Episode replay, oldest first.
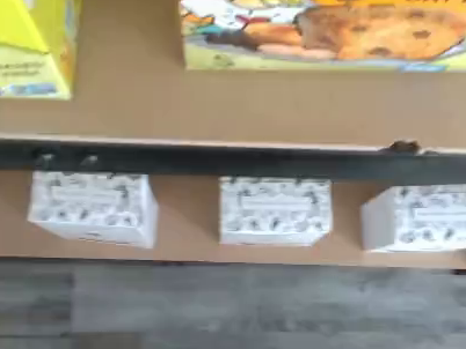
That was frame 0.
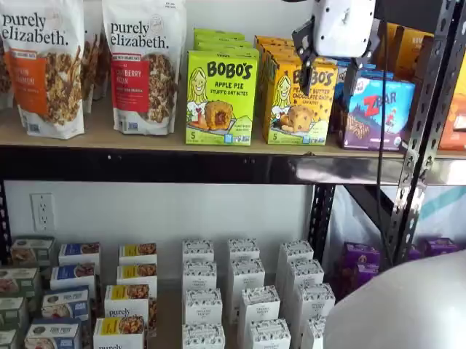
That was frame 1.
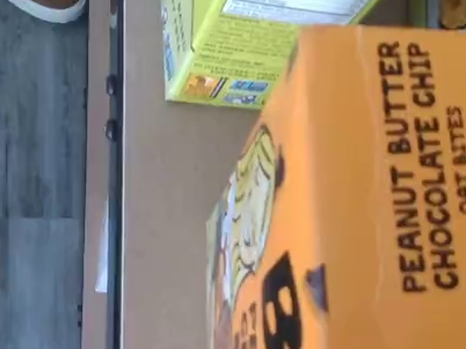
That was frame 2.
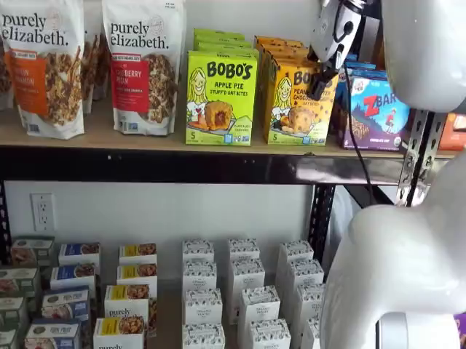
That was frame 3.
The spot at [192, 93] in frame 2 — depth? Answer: 0.274 metres
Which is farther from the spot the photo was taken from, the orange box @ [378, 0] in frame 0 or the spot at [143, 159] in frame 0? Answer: The spot at [143, 159] in frame 0
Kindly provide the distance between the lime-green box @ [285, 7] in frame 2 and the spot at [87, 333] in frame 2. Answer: 0.728 metres
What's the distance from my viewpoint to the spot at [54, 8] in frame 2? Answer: 1.032 metres
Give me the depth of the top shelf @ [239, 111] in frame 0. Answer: 0.308 metres
